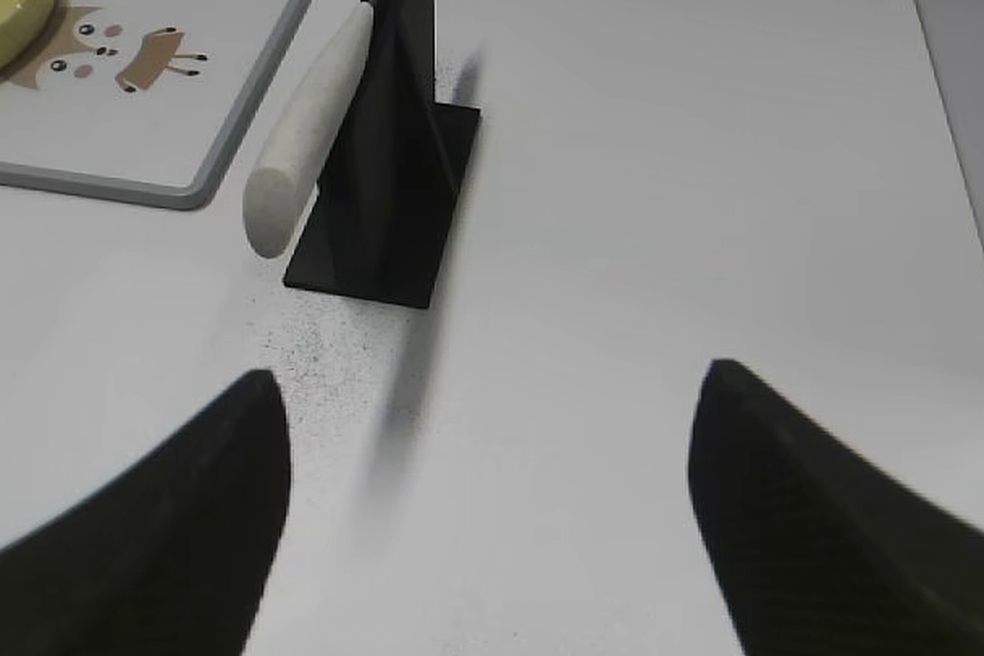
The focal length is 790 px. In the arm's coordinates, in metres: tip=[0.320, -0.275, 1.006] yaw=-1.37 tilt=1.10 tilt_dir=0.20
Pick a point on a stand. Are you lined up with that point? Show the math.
Stand: pixel (380, 181)
Going straight down, the gripper lands: below the picture
Gap right in the picture ≈ -0.052 m
Gap up in the picture ≈ 0.221 m
Picture right, in the arm's axes = (cos(yaw), sin(yaw)) = (cos(-1.37), sin(-1.37)) = (0.199, -0.980)
Picture up, in the arm's axes = (-sin(yaw), cos(yaw)) = (0.980, 0.199)
Move = gap right × picture right + gap up × picture up = -0.052 × (0.199, -0.980) + 0.221 × (0.980, 0.199) = (0.206, 0.095) m
Target = tip + move = (0.320, -0.275) + (0.206, 0.095) = (0.526, -0.180) m
Length of the move = √(0.206² + 0.095²) = 0.227 m
Lined up (within 0.02 m)? 0.227 ≥ 0.02, so no
